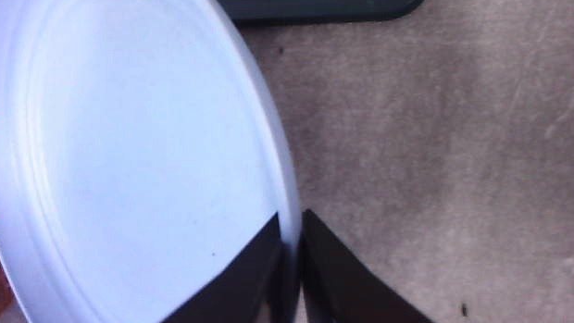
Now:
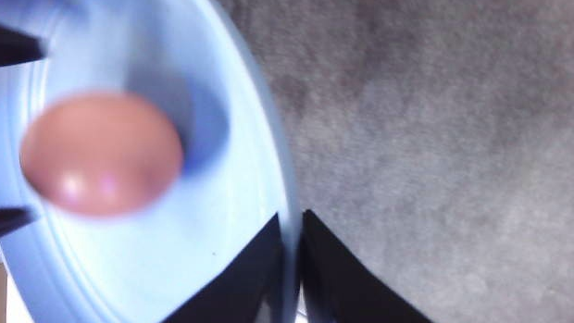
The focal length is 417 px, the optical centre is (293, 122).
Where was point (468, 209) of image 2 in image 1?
out of view
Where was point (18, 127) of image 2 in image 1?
out of view
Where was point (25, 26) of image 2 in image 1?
out of view
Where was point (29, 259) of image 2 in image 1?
out of view
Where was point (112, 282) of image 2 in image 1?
out of view
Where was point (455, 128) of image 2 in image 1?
hidden
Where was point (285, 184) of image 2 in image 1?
moved
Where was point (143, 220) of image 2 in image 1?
out of view
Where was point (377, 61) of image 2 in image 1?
hidden
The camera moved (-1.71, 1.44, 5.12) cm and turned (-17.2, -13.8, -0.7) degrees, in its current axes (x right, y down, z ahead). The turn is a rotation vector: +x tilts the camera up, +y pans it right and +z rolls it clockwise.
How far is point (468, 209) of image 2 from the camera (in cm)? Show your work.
In image 1: out of view, so can't triangulate
Depth ≈ 17.9 cm
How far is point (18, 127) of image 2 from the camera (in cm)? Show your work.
In image 1: out of view, so can't triangulate
Depth ≈ 21.0 cm
